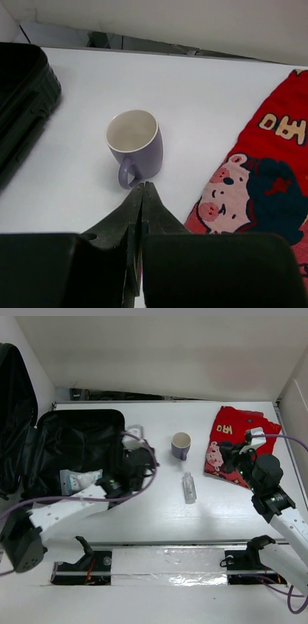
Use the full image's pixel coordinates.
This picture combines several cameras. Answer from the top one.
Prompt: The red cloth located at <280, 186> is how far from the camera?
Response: 36.0 cm.

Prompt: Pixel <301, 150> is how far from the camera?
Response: 38.5 cm.

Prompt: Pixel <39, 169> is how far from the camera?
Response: 48.3 cm.

